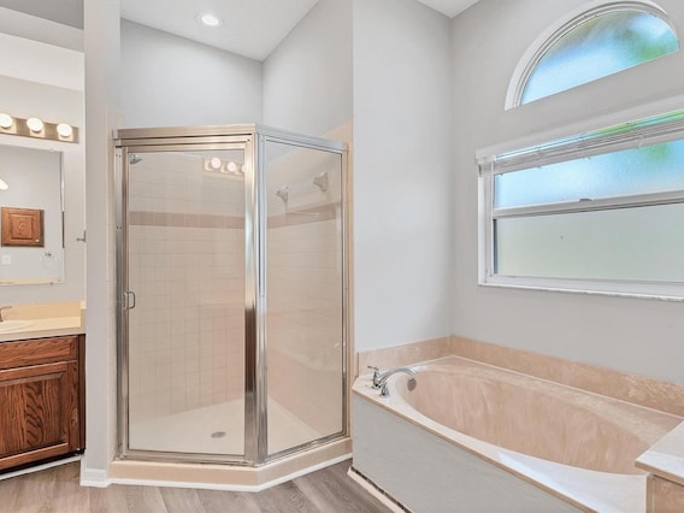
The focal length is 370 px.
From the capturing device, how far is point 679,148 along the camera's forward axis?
172cm

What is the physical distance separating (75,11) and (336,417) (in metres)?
2.91

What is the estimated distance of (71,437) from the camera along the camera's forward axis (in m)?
2.32

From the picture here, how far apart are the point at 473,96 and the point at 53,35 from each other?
8.82 ft

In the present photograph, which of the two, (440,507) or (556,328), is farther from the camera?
(556,328)

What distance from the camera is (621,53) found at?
1928 millimetres

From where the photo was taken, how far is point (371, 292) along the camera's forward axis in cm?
239

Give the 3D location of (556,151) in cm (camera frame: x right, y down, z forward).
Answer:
(126, -62, 213)

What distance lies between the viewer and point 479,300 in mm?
2554

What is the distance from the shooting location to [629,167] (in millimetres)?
1894

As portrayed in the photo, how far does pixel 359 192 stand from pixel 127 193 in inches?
53.2

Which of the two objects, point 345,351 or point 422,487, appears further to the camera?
point 345,351

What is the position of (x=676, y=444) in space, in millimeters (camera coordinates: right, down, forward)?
(962, 542, 1031)

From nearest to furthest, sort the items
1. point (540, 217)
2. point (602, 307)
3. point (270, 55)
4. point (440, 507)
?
point (440, 507)
point (602, 307)
point (540, 217)
point (270, 55)

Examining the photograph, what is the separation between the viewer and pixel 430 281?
2.63 meters

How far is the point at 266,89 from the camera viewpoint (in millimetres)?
3445

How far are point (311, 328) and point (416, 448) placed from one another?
3.19 ft

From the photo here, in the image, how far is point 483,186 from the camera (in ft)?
8.36

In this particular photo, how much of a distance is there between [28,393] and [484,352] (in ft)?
9.14

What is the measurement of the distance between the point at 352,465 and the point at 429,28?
291 cm

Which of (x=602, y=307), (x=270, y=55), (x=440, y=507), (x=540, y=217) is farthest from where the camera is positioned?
(x=270, y=55)

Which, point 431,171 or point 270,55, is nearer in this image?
point 431,171

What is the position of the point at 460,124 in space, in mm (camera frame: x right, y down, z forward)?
(861, -954, 2662)
